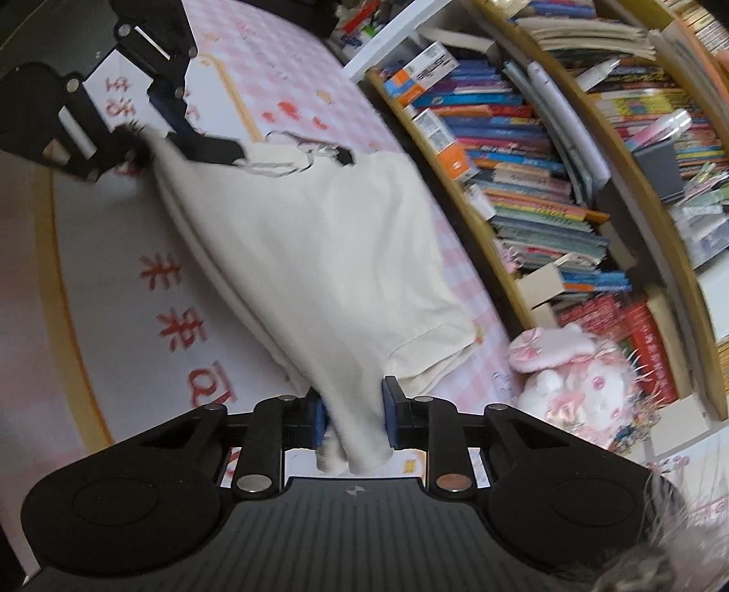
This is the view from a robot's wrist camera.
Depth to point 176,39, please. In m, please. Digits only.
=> 0.119
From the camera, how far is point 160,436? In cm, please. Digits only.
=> 6.6
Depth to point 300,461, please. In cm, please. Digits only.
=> 17.5
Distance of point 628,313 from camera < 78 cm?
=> Yep
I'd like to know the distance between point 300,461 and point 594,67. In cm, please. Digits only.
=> 66.4
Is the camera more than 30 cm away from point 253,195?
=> Nope
